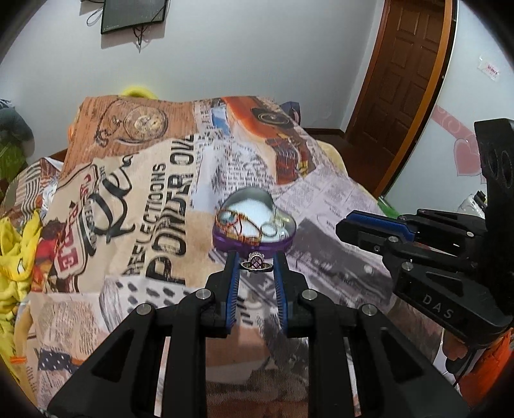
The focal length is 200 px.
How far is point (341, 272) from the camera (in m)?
0.22
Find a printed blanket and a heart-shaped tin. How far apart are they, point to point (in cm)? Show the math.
Printed blanket: at (135, 199), depth ≈ 24.6 cm
Heart-shaped tin: at (253, 225), depth ≈ 24.7 cm
Gap in the image plane ≈ 17.5 cm
Depth gap = 24.7 − 24.6 = 0.1 cm
Total distance = √(gap in the image plane² + depth gap²) = √(17.5² + 0.1²) = 17.5 cm
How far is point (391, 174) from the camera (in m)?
1.05
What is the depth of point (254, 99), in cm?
69.8
